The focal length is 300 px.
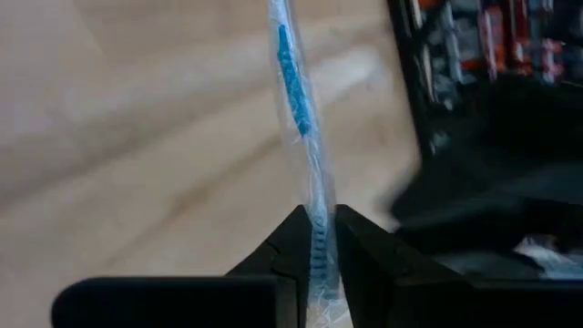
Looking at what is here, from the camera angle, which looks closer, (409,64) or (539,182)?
(539,182)

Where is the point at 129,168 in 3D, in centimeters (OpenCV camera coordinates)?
(-9.0, 0.1, 16.2)

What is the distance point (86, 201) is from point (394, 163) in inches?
16.39

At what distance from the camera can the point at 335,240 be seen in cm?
10.1

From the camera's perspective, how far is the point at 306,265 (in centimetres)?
7.3

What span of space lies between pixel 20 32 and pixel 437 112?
1.880ft

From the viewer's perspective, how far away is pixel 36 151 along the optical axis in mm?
132

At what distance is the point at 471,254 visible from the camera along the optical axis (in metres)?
0.13

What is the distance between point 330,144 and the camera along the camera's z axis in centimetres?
32.2

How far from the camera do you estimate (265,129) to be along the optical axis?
246 mm

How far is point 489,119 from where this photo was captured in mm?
120

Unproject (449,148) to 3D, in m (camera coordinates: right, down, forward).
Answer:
(0.064, -0.007, 0.120)

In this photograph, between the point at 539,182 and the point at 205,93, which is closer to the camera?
the point at 539,182

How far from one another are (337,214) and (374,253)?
30 millimetres

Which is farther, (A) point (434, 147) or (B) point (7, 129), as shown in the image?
(A) point (434, 147)

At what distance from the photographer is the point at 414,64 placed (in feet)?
1.66

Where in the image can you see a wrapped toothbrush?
(296, 87)

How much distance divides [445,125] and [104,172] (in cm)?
55.1
